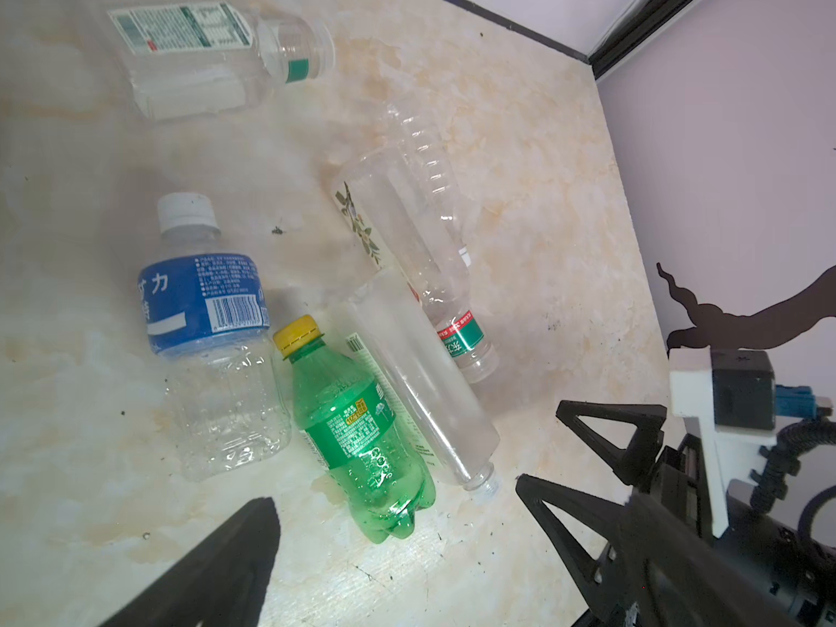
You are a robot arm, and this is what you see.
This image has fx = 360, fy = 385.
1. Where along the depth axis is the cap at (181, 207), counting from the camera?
Roughly 22 cm from the viewpoint.
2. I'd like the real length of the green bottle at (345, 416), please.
16 cm.
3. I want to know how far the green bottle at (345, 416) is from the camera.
Estimated at 24 cm.
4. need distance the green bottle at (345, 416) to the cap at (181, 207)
Close to 16 cm.
